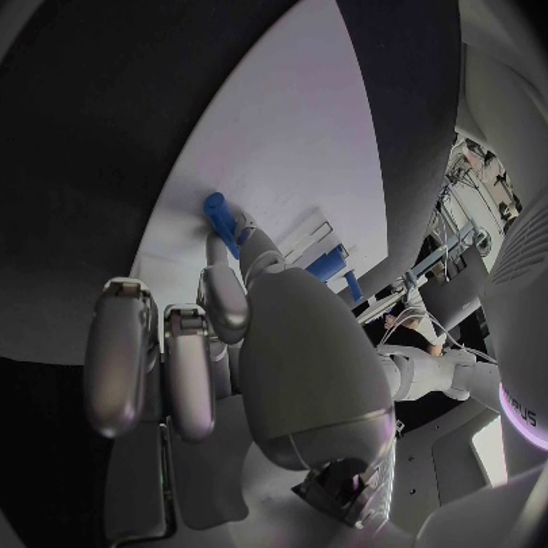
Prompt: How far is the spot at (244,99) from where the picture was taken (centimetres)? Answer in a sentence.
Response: It's roughly 7.3 centimetres from the lens.

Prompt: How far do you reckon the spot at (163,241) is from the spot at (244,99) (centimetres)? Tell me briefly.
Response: About 9.1 centimetres apart.

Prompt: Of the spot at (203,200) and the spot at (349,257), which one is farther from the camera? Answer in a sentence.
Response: That would be the spot at (349,257).

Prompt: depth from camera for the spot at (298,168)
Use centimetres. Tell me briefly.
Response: 11.6 centimetres, roughly.

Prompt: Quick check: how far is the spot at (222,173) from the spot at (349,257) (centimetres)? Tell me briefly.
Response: Estimated: 21.1 centimetres.

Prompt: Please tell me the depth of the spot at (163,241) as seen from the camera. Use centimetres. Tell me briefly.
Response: Roughly 11.4 centimetres from the viewpoint.

